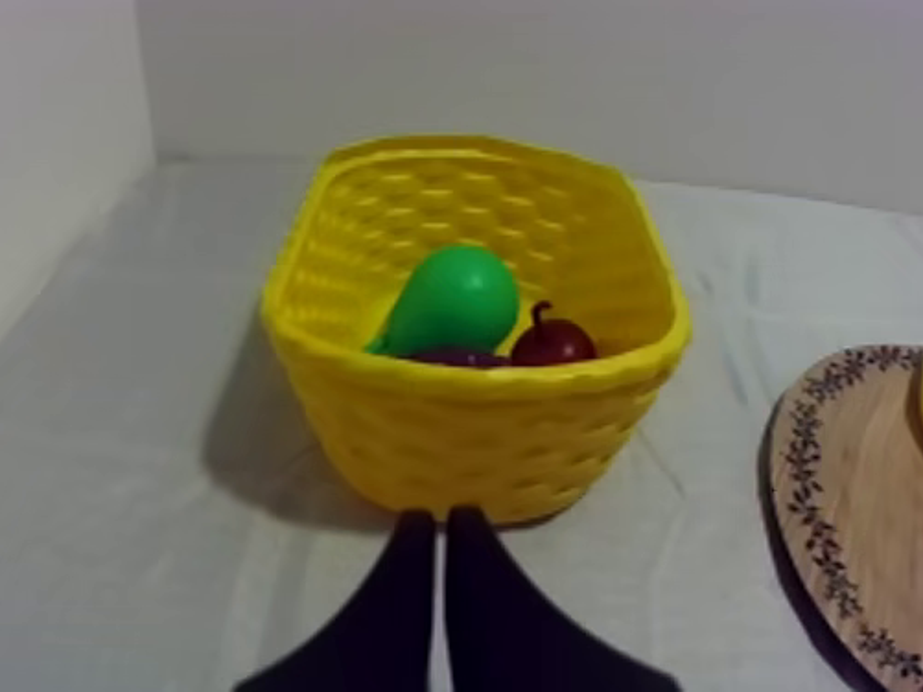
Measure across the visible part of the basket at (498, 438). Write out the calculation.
Real span ≈ 17.9 cm
Opposite edges: (266, 285), (670, 373)
Apparent span = √((670 - 266)² + (373 - 285)²) = 413 px
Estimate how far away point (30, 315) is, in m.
0.49
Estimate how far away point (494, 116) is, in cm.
65.2
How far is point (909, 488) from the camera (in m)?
0.34
